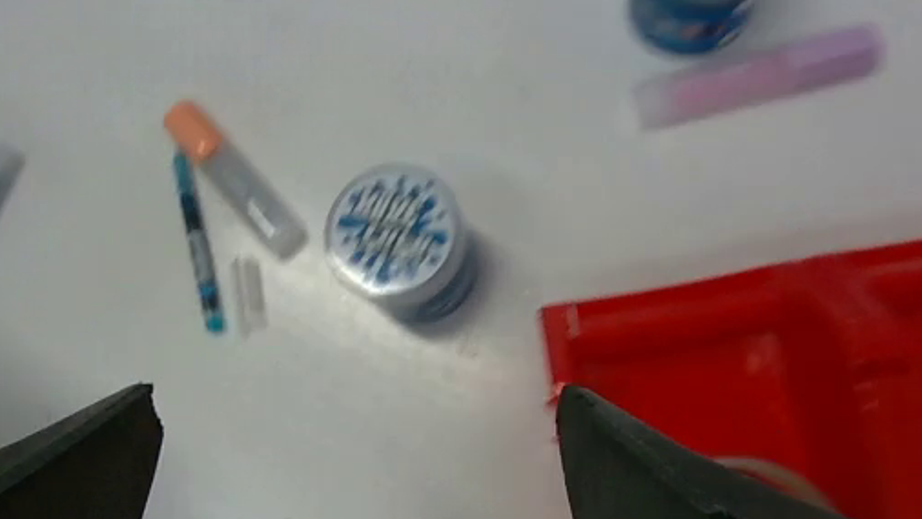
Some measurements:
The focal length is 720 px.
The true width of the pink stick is 27 millimeters.
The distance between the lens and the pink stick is 356 millimeters.
